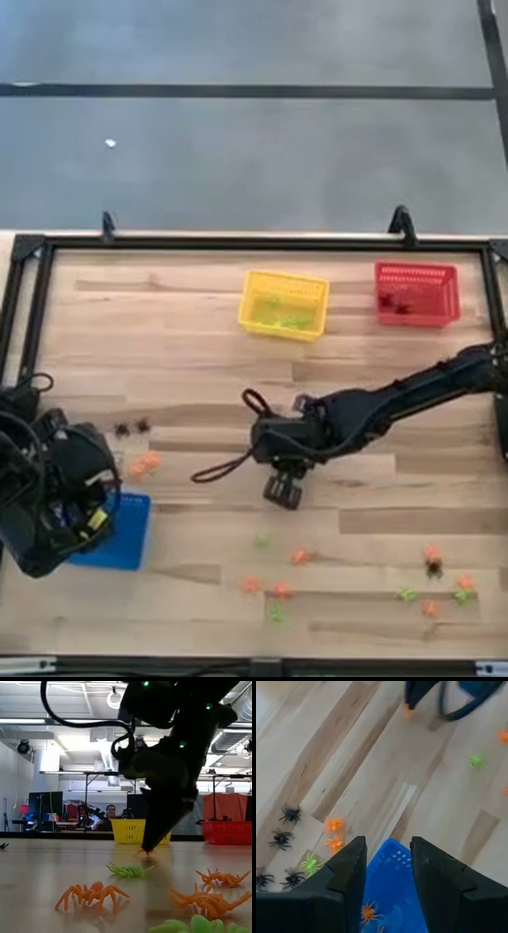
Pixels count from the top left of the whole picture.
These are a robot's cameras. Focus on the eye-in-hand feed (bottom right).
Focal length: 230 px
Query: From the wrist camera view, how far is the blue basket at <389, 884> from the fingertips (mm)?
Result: 203 millimeters
